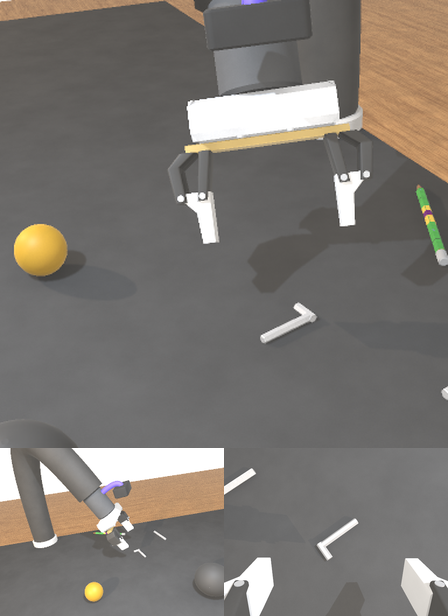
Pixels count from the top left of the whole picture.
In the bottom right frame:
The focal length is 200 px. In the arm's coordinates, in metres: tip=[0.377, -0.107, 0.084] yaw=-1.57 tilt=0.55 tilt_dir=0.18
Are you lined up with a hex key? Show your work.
Hex key: at (334, 537)
Going straight down, the gripper lands at: (342, 571)
Gap right in the picture ≈ -0.008 m
Gap up in the picture ≈ 0.032 m
Picture right, in the arm's axes = (cos(yaw), sin(yaw)) = (cos(-1.57), sin(-1.57)) = (0.001, -1.000)
Picture up, in the arm's axes = (-sin(yaw), cos(yaw)) = (1.000, 0.001)
Move = gap right × picture right + gap up × picture up = -0.008 × (0.001, -1.000) + 0.032 × (1.000, 0.001) = (0.032, 0.008) m
Goal = tip + move = (0.377, -0.107) + (0.032, 0.008) = (0.409, -0.099) m
Length of the move = √(0.032² + 0.008²) = 0.033 m
Lined up (within 0.02 m)? 0.033 ≥ 0.02, so no
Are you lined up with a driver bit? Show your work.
Driver bit: at (239, 481)
Going straight down, the gripper lands at: (342, 571)
Gap right in the picture ≈ -0.108 m
Gap up in the picture ≈ 0.092 m
Picture right, in the arm's axes = (cos(yaw), sin(yaw)) = (cos(-1.57), sin(-1.57)) = (0.001, -1.000)
Picture up, in the arm's axes = (-sin(yaw), cos(yaw)) = (1.000, 0.001)
Move = gap right × picture right + gap up × picture up = -0.108 × (0.001, -1.000) + 0.092 × (1.000, 0.001) = (0.092, 0.108) m
Goal = tip + move = (0.377, -0.107) + (0.092, 0.108) = (0.469, 0.001) m
Length of the move = √(0.092² + 0.108²) = 0.142 m
Lined up (within 0.02 m)? 0.142 ≥ 0.02, so no
